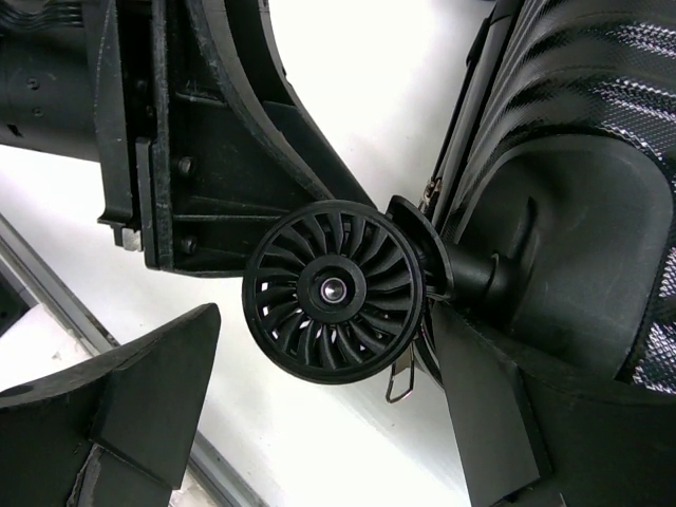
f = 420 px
Q: Depth to the point at x=265, y=73, please. In millimetres, please. Roughly is fine. Just the number.
A: 139
Q: Estimate how far from the lens the corner wheel is. In millimetres, please. Roughly is fine. Just the number.
A: 127
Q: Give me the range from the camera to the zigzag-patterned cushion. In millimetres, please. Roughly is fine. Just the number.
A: no zigzag-patterned cushion visible
Q: From the camera, how far is the point at x=305, y=93, in millimetres? Roughly is fine. Just the number.
A: 382
